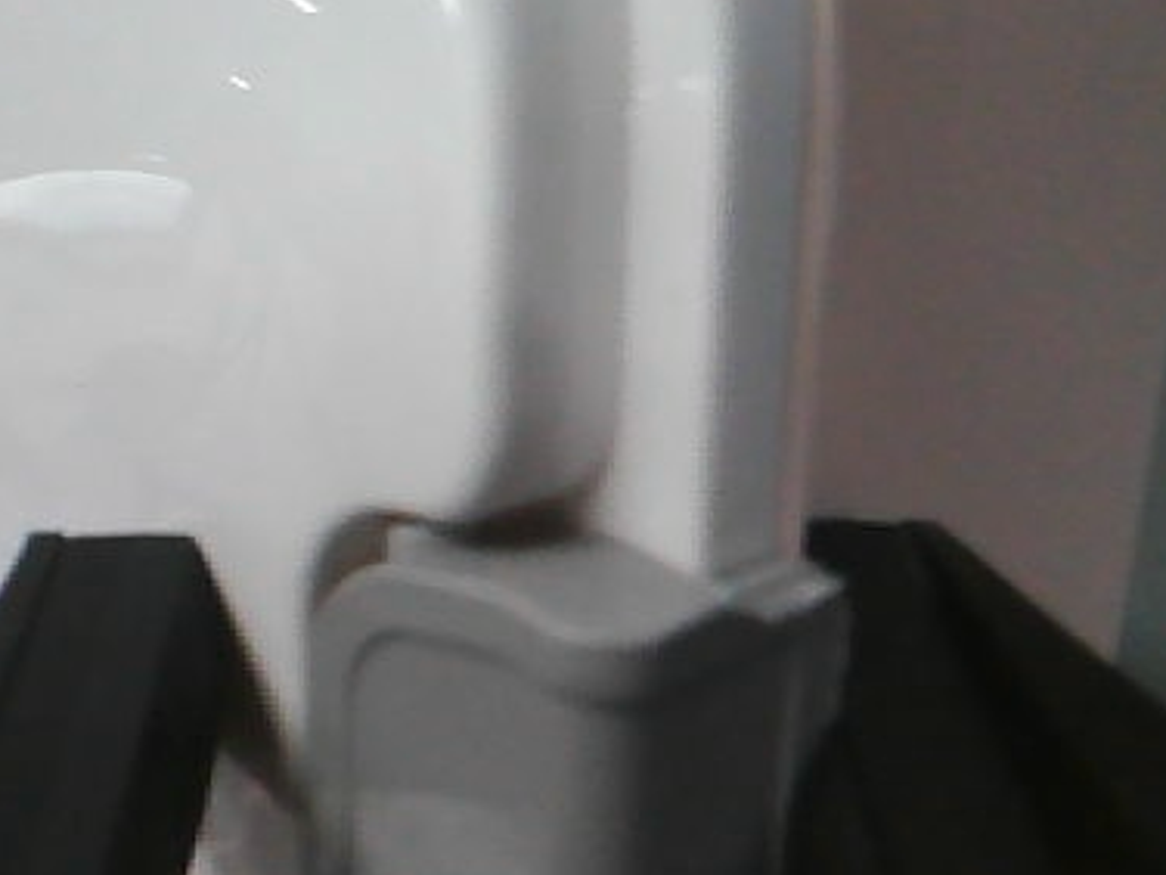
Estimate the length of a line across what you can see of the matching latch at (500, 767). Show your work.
Actual span ≈ 3.0 cm
Endpoints: (311, 767), (801, 767)
Apparent span = 801 - 311 = 490 px
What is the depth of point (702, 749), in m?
0.081
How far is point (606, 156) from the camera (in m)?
0.085
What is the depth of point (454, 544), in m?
0.089
